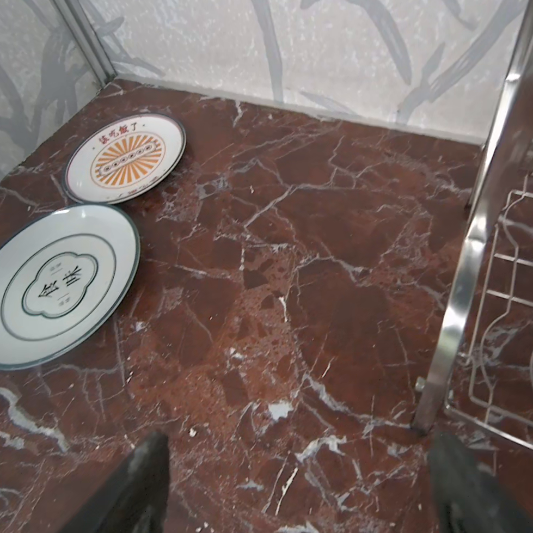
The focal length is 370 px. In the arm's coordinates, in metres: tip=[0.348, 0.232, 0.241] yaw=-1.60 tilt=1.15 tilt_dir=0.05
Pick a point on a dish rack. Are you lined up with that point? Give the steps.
Dish rack: at (476, 225)
Going straight down, the gripper lands at: (340, 517)
Error right in the image: about 0.096 m
Error up in the image: about 0.116 m
Image right, in the arm's axes = (cos(yaw), sin(yaw)) = (cos(-1.60), sin(-1.60)) = (-0.029, -1.000)
Image up, in the arm's axes = (-sin(yaw), cos(yaw)) = (1.000, -0.029)
Move = error right * image right + error up * image up = 0.096 * (-0.029, -1.000) + 0.116 * (1.000, -0.029) = (0.113, -0.099) m
Target = tip + move = (0.348, 0.232) + (0.113, -0.099) = (0.461, 0.133) m
Distance to move = sqrt(0.113^2 + (-0.099)^2) = 0.150 m
Lined up (within 0.02 m)? 0.150 >= 0.02, so no
